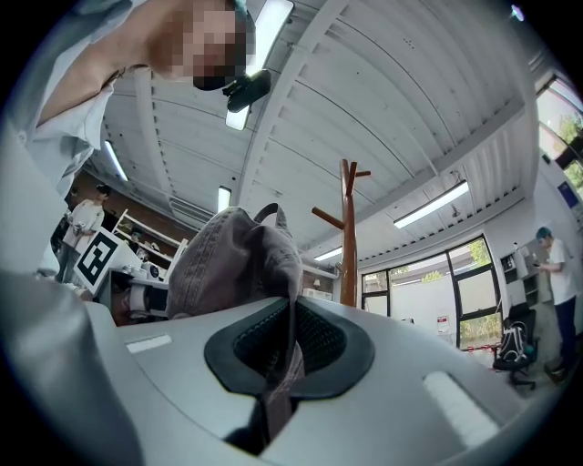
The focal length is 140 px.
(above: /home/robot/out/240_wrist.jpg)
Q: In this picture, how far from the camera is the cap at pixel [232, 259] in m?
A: approx. 0.13 m
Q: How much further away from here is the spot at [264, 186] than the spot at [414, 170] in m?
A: approx. 0.81 m
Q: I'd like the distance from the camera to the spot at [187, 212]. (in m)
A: approx. 2.99 m
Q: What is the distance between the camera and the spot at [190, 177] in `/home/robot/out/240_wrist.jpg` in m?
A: approx. 2.27 m
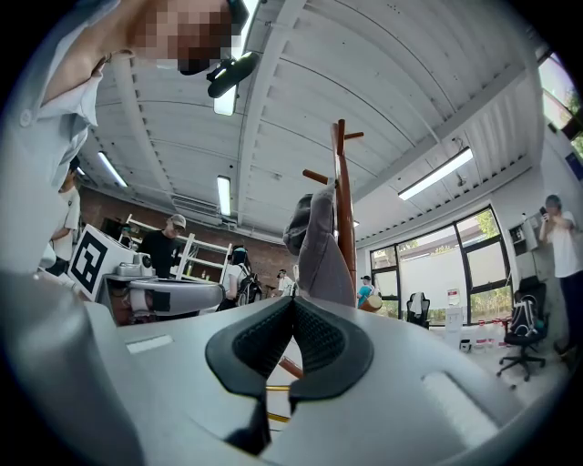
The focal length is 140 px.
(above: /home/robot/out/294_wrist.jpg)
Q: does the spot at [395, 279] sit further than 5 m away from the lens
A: nope
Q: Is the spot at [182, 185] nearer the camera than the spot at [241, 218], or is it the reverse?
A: the spot at [182, 185]
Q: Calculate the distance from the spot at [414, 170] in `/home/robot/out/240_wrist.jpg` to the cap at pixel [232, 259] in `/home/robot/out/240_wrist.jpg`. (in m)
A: approx. 2.24 m
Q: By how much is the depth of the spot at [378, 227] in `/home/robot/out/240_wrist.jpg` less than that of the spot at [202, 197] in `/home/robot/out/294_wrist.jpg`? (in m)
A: 0.41 m
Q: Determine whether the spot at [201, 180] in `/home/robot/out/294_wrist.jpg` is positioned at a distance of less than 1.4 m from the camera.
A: nope
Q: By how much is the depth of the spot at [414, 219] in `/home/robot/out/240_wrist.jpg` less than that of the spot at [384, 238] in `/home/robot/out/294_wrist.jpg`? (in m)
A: 1.90 m
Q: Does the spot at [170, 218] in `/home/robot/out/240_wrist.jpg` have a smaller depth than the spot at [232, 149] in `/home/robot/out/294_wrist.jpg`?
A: nope
